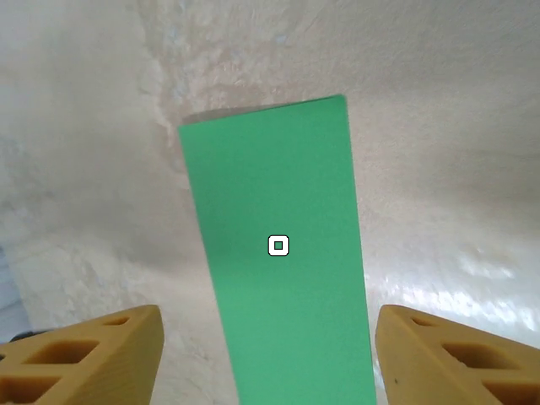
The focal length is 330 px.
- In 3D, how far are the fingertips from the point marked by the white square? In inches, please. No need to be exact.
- 3 in
